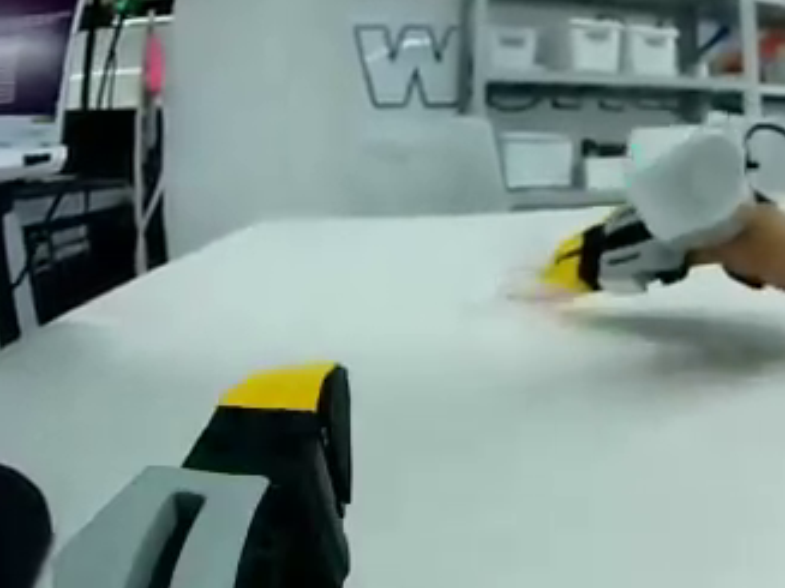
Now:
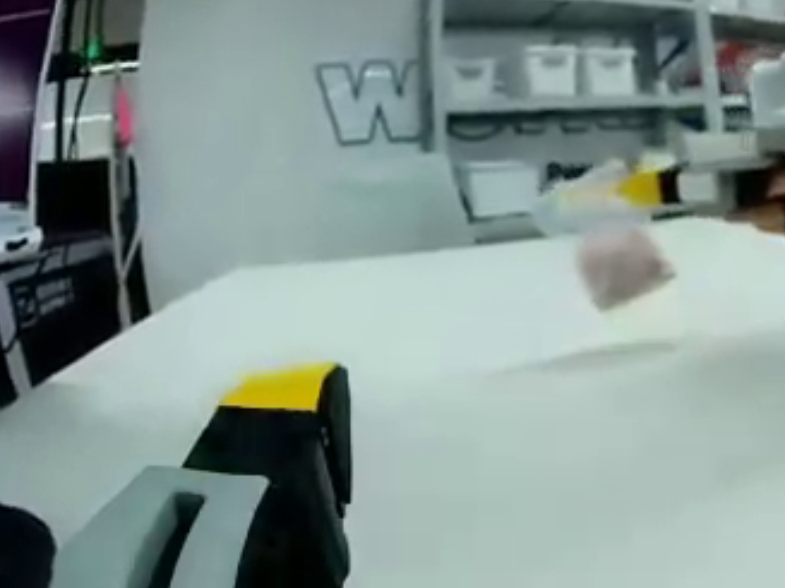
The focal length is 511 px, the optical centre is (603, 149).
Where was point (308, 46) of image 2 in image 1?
[348, 5]
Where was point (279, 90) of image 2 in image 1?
[316, 48]
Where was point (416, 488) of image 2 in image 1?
[501, 449]
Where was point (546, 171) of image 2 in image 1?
[580, 147]
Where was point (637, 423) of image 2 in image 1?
[734, 383]
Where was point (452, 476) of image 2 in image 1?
[541, 435]
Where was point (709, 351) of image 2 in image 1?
out of view
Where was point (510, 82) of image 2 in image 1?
[551, 55]
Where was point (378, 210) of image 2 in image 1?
[414, 169]
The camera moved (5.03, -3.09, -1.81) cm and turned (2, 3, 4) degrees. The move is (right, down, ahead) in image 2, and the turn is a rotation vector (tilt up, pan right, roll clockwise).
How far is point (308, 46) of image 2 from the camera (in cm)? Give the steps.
Same point in image 1: (348, 5)
Lens distortion: too large to triangulate
Depth ≈ 263.2 cm
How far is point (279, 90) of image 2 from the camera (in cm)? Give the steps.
Same point in image 1: (316, 48)
Lens distortion: too large to triangulate
Depth ≈ 253.3 cm
